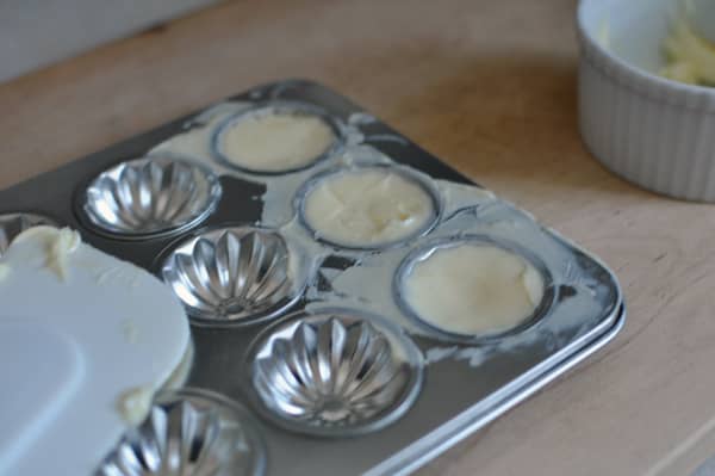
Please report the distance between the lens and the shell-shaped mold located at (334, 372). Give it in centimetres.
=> 52.9 centimetres.
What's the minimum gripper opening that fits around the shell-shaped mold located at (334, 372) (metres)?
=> 0.065 metres.
